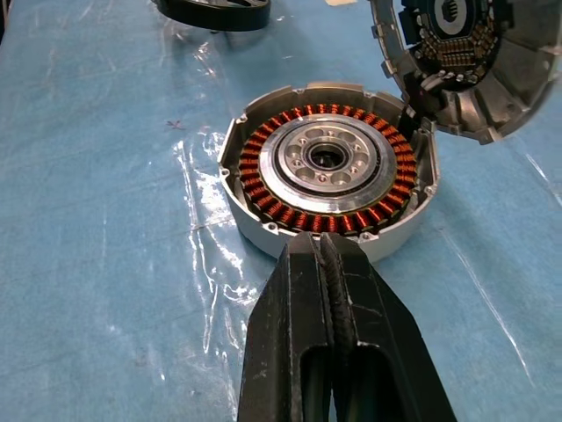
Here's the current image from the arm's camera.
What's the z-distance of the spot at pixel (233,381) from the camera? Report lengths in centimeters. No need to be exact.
13cm
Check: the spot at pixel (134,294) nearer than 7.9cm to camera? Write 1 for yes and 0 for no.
0
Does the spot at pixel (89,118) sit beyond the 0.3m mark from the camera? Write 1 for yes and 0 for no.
0
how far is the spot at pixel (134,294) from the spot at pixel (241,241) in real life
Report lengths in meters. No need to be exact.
0.05m
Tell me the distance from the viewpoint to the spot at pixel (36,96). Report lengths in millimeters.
242mm
